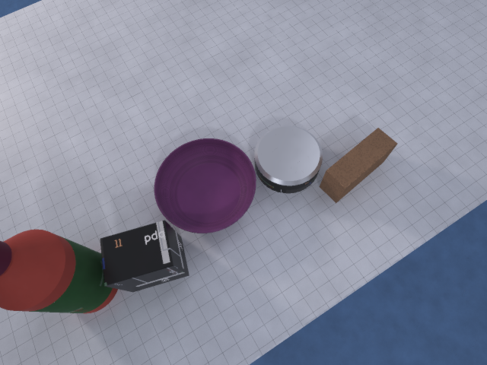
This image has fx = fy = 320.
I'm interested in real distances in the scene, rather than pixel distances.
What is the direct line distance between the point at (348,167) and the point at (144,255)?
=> 0.24m
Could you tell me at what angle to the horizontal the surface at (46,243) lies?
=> 57 degrees
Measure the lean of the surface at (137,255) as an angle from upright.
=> 90 degrees
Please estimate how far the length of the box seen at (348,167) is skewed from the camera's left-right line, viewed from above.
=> 39 degrees
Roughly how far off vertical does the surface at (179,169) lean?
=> 44 degrees
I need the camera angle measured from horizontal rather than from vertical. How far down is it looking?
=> 66 degrees
